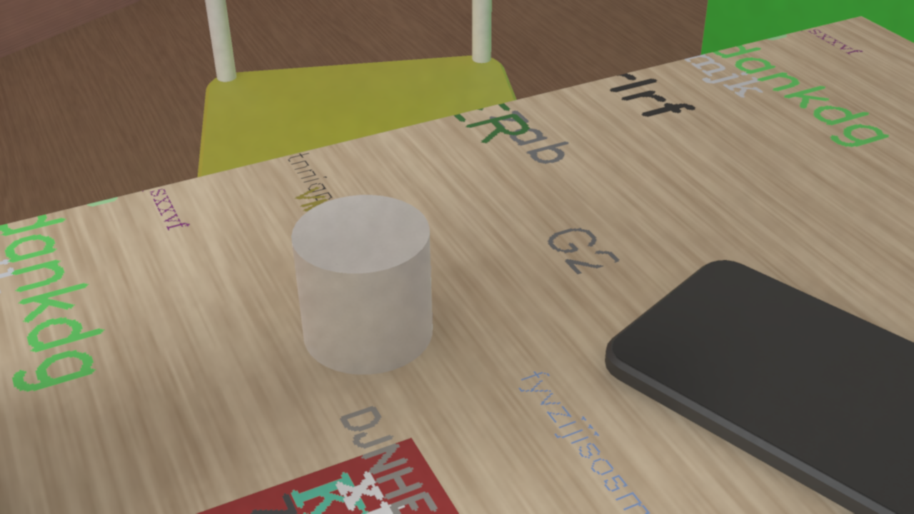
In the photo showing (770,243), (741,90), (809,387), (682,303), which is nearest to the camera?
(809,387)

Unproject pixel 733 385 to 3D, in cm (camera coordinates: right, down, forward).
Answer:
(8.7, 4.0, 33.9)

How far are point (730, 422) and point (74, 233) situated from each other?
260 mm

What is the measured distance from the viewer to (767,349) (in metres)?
0.353

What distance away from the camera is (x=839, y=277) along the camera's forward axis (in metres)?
0.397

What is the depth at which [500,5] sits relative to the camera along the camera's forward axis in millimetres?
2946

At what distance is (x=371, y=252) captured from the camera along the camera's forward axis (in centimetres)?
34.1

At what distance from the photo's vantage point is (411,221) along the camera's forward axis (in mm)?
355

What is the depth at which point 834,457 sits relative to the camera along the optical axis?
31.4 cm

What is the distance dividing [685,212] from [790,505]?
15.2 cm

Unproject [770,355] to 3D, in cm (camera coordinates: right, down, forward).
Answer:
(10.1, 3.2, 35.0)

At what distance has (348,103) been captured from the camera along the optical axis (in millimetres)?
1524

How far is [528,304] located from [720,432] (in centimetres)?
8.7

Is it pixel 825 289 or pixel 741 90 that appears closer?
pixel 825 289

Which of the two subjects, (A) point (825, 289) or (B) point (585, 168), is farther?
(B) point (585, 168)

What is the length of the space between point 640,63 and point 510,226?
231.3 cm

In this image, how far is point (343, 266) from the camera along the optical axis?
13.21 inches

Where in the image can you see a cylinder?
(364, 283)
